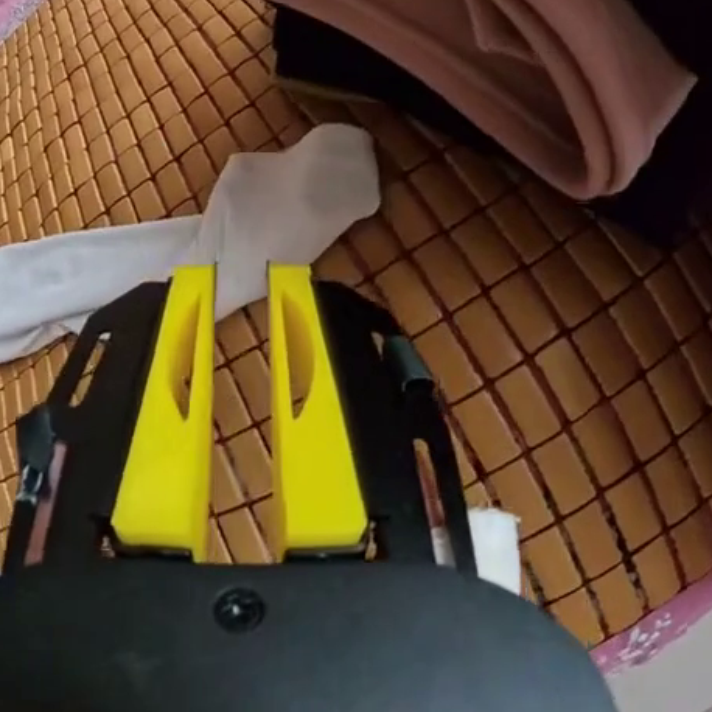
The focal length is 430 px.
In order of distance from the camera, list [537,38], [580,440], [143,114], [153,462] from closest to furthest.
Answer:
[153,462] → [537,38] → [580,440] → [143,114]

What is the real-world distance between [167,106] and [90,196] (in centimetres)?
11.1

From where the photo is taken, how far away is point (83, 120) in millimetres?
337

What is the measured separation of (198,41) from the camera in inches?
12.47

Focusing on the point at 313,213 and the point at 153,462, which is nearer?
the point at 153,462

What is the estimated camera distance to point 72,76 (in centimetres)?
35.2

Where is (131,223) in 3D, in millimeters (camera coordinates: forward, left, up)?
(312, 183, 107)

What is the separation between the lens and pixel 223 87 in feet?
0.999

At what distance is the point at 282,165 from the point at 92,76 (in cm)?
30.1

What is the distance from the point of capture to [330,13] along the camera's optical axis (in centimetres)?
16.4

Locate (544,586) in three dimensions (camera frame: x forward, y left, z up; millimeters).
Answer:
(237, -116, -136)

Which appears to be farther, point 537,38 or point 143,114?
point 143,114

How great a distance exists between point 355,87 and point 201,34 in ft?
0.656

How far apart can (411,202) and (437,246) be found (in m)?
0.033

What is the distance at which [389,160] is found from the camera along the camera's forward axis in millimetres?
271

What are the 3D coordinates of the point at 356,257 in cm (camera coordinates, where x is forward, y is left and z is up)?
(27.1, -0.2, 6.1)

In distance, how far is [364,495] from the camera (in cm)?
7.1

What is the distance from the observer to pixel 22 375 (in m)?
0.326

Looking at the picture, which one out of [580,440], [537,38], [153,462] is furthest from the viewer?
[580,440]

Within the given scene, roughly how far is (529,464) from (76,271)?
36.3 centimetres

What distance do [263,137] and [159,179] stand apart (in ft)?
0.320

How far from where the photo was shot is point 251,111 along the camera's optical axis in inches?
11.70
